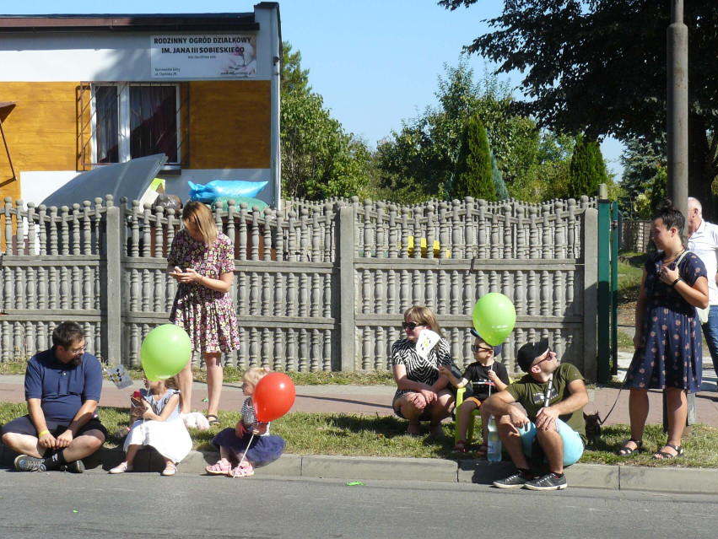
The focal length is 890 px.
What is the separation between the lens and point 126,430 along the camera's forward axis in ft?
24.2

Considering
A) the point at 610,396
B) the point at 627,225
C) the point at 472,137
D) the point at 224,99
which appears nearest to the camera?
the point at 610,396

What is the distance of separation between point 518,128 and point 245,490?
130 feet

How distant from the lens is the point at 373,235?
1027 centimetres

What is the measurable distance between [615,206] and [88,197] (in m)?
8.28

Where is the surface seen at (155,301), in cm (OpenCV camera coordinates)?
(-245, 39, 1070)

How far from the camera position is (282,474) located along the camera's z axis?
6.89 meters

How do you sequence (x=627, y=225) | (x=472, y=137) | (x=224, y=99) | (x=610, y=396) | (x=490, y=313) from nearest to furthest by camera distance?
(x=490, y=313) < (x=610, y=396) < (x=224, y=99) < (x=472, y=137) < (x=627, y=225)

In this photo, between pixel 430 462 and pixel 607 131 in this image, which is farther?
pixel 607 131

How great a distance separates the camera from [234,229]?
1065cm

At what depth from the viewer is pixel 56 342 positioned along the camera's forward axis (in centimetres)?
672

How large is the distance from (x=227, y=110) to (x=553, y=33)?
6904 millimetres

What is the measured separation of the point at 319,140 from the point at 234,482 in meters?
35.4

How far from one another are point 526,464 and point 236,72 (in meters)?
13.1

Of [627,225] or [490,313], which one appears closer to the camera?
[490,313]

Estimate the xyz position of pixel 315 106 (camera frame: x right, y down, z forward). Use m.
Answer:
(-2.00, -7.42, 40.88)

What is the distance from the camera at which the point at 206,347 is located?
8082 millimetres

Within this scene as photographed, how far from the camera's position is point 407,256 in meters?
10.2

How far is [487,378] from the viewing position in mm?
7070

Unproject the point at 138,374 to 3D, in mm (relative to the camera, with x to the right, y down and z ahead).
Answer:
(-2597, 1244, 10472)

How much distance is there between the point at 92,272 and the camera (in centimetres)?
1083

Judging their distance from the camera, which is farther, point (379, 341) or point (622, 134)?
point (622, 134)

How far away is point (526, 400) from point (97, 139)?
551 inches
